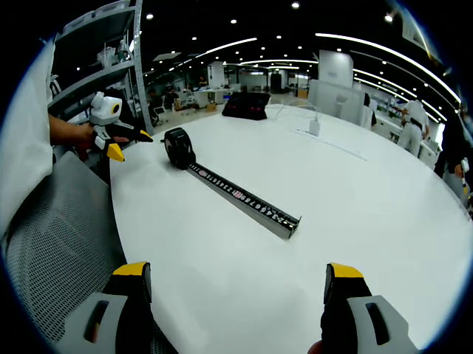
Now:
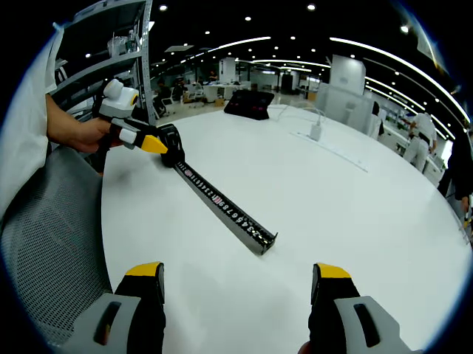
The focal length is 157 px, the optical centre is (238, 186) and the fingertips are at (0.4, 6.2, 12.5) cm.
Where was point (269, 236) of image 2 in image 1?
[293, 221]
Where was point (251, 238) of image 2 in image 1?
[277, 224]
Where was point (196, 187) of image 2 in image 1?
[214, 185]
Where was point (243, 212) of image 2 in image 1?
[265, 202]
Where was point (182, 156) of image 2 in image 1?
[193, 158]
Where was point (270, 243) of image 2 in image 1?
[295, 227]
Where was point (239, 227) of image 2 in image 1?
[265, 216]
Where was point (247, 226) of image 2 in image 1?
[272, 214]
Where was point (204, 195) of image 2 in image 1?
[224, 191]
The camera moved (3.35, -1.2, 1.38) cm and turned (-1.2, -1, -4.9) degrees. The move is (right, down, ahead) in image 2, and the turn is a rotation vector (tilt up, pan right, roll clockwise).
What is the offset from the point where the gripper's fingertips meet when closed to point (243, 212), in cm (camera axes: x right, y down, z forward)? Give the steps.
Same point in image 1: (265, 202)
Lens distortion: small
Corrected for the turn = (265, 202) rotated by (1.2, 1, 4.9) degrees = (266, 201)
Disparity in x = 266 − 243 = 23 px
Pixels from centre = 266 − 238 = 28 px
Depth = (focal length × move right − pixels from centre × move ahead) / disparity = (157 × 3.35 − 28 × 1.38) / 23 = (525.95 − 38.64) / 23 = 487.31 / 23 = 21.2 cm
Right of the camera = (x − centre x) × depth / focal length = (243 − 238) × 21.2 / 157 = 0.7 cm
Down from the camera = (y − centre y) × depth / focal length = (212 − 186) × 21.2 / 157 = 3.5 cm
Offset = (right, down, depth) − fingertips = (0.7, 3.5, 21.2) − (0.4, 6.2, 12.5) = (0.3, -2.7, 8.7) cm
Would the fingertips close on that exact spot? no
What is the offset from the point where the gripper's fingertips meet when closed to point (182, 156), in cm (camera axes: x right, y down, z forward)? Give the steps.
Same point in image 1: (193, 158)
Lens distortion: too large to triangulate
Depth by eye ≈ 31.8 cm
Right of the camera ≈ -12.1 cm
Down from the camera ≈ -6.5 cm
Offset = (right, down, depth) − fingertips = (-12.1, -6.5, 31.8) − (0.4, 6.2, 12.5) = (-12.5, -12.7, 19.3) cm
Would the fingertips close on that exact spot? no
